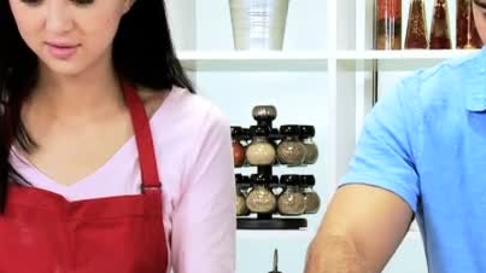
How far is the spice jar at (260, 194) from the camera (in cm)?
311.9
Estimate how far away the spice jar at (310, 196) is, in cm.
312.1
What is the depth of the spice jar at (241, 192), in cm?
314.5
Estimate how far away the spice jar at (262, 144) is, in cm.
311.5
